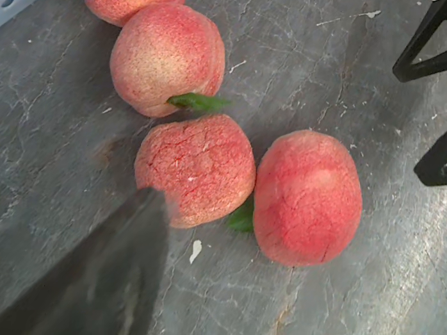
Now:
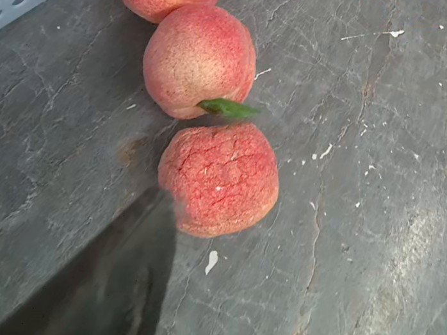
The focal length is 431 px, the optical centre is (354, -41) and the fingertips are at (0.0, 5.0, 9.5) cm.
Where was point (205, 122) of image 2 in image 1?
[178, 118]
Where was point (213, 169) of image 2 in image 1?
[184, 162]
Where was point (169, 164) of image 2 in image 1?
[141, 161]
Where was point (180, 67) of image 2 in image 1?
[142, 66]
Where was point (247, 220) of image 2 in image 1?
[224, 207]
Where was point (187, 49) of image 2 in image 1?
[148, 48]
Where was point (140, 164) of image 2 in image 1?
[119, 165]
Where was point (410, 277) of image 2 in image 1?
[396, 248]
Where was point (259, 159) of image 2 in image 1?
[231, 148]
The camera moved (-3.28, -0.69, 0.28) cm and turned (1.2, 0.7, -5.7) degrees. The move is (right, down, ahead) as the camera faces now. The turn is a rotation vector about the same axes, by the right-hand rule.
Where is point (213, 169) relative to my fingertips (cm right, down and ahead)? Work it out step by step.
In image 1: (184, 162)
Lens distortion: small
Without the rotation = (184, 162) rotated by (-1.2, -0.7, 5.7) degrees = (156, 156)
Disparity in x = 156 - 213 = -57 px
Pixels from centre = 156 - 354 = -198 px
Depth = (focal length × move right - pixels from centre × move ahead) / disparity = (431 × (-3.28) - (-198) × 0.28) / (-57) = (-1413.68 - (-55.44)) / (-57) = -1358.24 / (-57) = 23.8 cm
Right of the camera ≈ -7.8 cm
Down from the camera ≈ 10.8 cm
From the fingertips = (right, down, depth) - fingertips = (-7.8, 10.8, 23.8) - (0.0, 5.0, 9.5) = (-7.8, 5.8, 14.3) cm
Between the fingers? no
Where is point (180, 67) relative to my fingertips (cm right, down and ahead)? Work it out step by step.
In image 1: (142, 66)
Lens distortion: small
Without the rotation = (142, 66) rotated by (-1.2, -0.7, 5.7) degrees = (124, 54)
Disparity in x = 124 - 180 = -56 px
Pixels from centre = 124 - 354 = -230 px
Depth = (focal length × move right - pixels from centre × move ahead) / disparity = (431 × (-3.28) - (-230) × 0.28) / (-56) = (-1413.68 - (-64.4)) / (-56) = -1349.28 / (-56) = 24.1 cm
Right of the camera ≈ -9.8 cm
Down from the camera ≈ 5.7 cm
From the fingertips = (right, down, depth) - fingertips = (-9.8, 5.7, 24.1) - (0.0, 5.0, 9.5) = (-9.8, 0.7, 14.6) cm
Between the fingers? no
